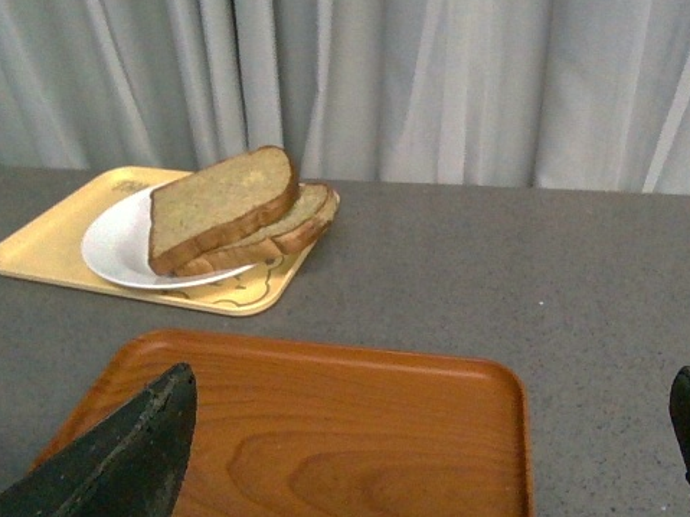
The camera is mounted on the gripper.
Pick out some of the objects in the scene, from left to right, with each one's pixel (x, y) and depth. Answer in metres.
- white plate: [115, 246]; 0.563 m
- bread slice: [222, 203]; 0.505 m
- bread slice: [316, 208]; 0.555 m

